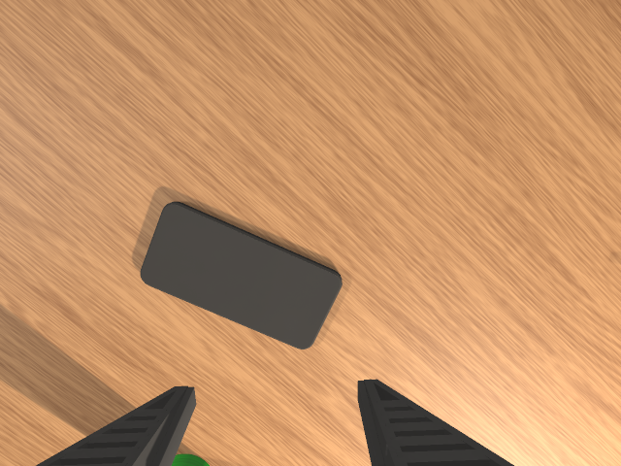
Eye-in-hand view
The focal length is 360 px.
> how far away is pixel column 201, row 15 from the camera in this shot
Answer in centimeters. Digits only.
26.4
> From this vantage point, how far off is the phone at column 240, row 276? Answer in centimeters. Digits only.
29.8
> If I'm looking through this camera, how far away is pixel column 552, row 375? Answer in centimeters. Digits only.
31.9
> I'd like the distance from the camera to pixel column 124, row 382. Answer in centimeters. Digits only.
33.1
> i need the depth for pixel column 620, row 61
Answer in centimeters. Digits only.
26.4
> How far back from the lens is pixel column 275, row 251? Answer in centimeters. Digits only.
29.2
> pixel column 292, row 377 further than 20cm from cam
Write 1 for yes and 0 for no.
1
